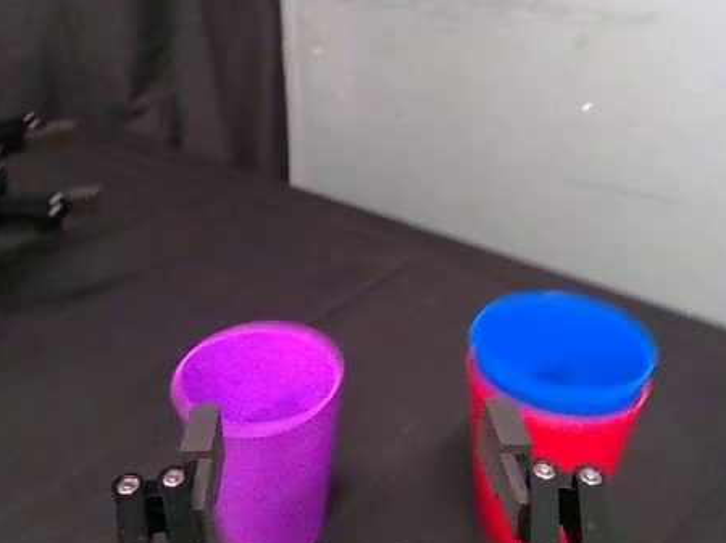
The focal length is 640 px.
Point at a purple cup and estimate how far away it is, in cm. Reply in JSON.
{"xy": [275, 374], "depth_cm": 27.7}
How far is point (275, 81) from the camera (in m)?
0.949
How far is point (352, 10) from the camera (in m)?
0.871
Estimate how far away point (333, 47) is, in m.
0.914
